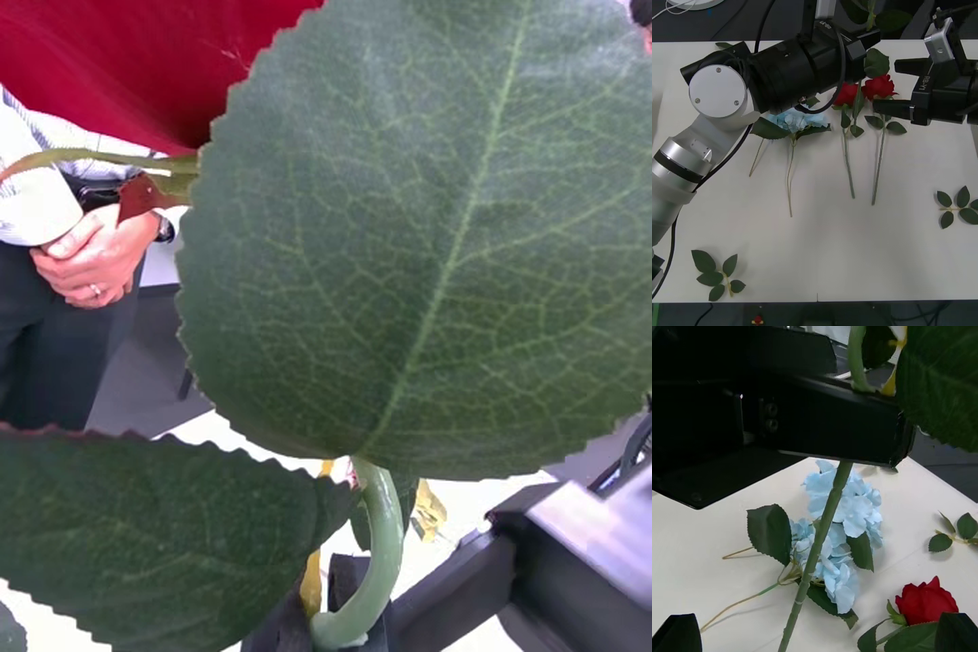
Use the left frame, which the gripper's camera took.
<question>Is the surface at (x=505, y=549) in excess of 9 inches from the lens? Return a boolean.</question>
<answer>false</answer>
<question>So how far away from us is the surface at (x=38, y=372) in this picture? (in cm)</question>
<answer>about 75 centimeters</answer>
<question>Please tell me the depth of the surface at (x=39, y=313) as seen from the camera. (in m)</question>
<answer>about 0.69 meters</answer>
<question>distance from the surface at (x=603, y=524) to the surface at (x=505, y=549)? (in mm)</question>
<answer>about 28 millimeters</answer>
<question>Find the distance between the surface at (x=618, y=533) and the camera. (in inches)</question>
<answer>about 6 inches</answer>
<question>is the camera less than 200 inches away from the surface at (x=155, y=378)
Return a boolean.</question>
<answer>true</answer>
